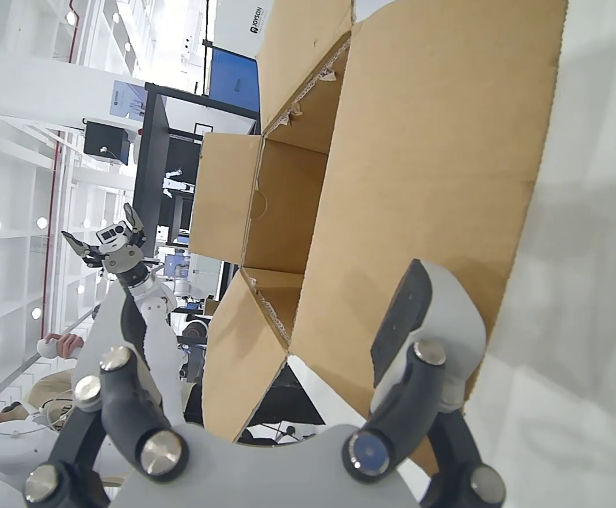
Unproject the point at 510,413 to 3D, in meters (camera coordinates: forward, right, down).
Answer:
(0.217, 0.153, 0.122)

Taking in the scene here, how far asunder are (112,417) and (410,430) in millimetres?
70

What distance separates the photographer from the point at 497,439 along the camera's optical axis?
0.730ft

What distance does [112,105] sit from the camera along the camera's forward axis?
2.94 m

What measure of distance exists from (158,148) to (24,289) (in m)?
5.37

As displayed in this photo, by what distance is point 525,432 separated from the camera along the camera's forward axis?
0.672ft

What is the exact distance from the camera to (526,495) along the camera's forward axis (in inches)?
7.68

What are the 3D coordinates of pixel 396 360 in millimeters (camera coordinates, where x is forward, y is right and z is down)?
(84, 25, 32)

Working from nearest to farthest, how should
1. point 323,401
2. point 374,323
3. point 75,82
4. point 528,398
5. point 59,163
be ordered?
1. point 374,323
2. point 528,398
3. point 323,401
4. point 75,82
5. point 59,163

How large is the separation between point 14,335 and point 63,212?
2176 mm

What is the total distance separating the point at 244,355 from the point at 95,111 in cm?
399.3

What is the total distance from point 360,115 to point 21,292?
6160mm

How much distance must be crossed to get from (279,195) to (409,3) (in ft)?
1.18

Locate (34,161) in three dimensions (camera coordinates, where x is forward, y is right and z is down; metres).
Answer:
(3.916, -4.466, -1.504)

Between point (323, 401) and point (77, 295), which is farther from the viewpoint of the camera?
point (77, 295)

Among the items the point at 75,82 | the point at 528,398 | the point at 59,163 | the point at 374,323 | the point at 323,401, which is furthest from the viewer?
the point at 59,163

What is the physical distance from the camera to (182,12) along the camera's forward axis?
4.44m

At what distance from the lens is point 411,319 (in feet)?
0.29

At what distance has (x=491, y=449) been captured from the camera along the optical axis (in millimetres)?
225

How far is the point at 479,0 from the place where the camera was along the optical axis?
0.12m

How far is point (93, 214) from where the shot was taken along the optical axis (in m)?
5.07

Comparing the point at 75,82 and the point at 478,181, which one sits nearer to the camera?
the point at 478,181

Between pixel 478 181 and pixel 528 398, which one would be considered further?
pixel 528 398
